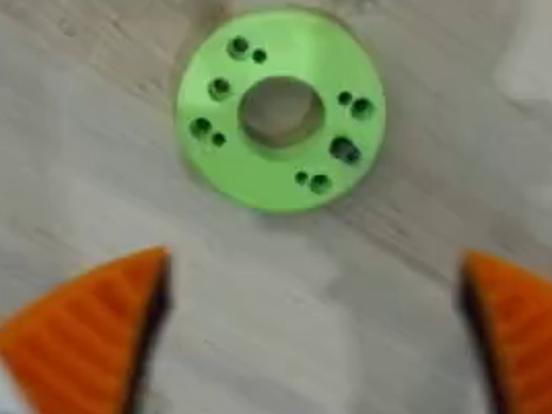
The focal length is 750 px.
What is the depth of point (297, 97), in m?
0.337
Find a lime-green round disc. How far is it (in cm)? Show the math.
Pixel: (289, 44)
Opposite edges: (209, 37), (355, 183)
Size in the image = √((355 - 209)² + (183 - 37)²) = 206 px
Real size ≈ 8.9 cm
Depth = focal length · real size / size in the image = 750 · 8.9 / 206 = 32.4 cm
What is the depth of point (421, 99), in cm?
34.2
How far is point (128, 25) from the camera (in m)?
0.325
